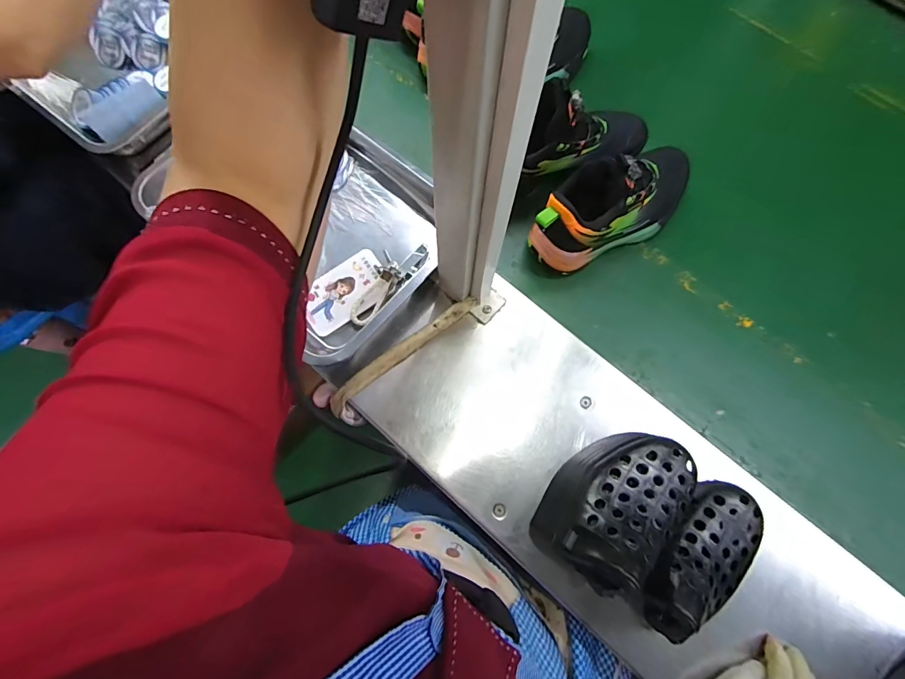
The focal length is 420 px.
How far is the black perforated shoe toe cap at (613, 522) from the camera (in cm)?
39.8
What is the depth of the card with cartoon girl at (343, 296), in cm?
51.8
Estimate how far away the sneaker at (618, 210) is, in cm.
50.9
